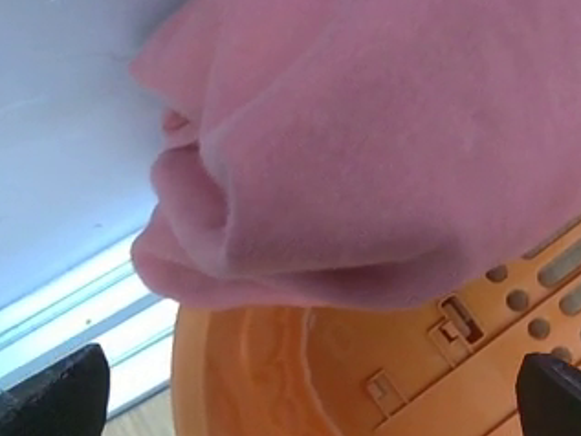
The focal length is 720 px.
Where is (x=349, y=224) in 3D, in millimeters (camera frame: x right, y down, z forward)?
(9, 1, 112)

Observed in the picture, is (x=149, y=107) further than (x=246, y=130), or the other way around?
(x=149, y=107)

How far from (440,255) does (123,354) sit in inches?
10.41

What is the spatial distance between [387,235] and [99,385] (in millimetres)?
69

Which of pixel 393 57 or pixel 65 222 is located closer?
pixel 393 57

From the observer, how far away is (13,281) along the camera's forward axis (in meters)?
0.341

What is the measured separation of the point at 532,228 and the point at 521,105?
0.025 meters

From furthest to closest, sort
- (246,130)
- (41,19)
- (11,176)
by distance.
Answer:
(11,176)
(41,19)
(246,130)

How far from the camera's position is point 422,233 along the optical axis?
0.117 m

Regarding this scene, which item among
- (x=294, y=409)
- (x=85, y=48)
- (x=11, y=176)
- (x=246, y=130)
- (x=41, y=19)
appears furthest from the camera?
(x=294, y=409)

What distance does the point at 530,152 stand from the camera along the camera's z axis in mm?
126

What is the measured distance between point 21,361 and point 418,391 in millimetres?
202

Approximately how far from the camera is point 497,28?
12.0 cm

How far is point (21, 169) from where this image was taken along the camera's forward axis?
0.221 meters

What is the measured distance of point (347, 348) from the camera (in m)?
0.313

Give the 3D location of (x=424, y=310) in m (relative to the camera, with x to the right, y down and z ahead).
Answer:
(0.059, 0.041, 0.313)

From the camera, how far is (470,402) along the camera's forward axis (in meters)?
0.308

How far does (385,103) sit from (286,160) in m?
0.018

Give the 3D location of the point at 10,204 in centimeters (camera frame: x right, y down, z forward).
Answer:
(-9.2, -0.4, 24.3)

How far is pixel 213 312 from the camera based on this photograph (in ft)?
0.582

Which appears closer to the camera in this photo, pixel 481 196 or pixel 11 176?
pixel 481 196

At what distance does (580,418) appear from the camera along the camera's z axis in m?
0.111

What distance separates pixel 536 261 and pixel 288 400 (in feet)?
0.414
